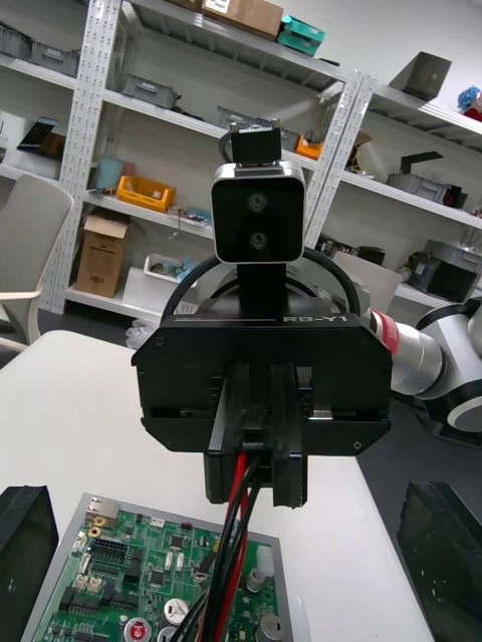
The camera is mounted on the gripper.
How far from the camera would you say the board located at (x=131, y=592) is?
Roughly 0.29 metres
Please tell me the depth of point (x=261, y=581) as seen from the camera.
Roughly 0.32 metres
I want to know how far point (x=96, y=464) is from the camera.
Roughly 0.59 metres
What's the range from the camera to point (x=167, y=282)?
Roughly 2.63 metres
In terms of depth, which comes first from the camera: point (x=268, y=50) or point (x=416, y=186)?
Point (x=268, y=50)
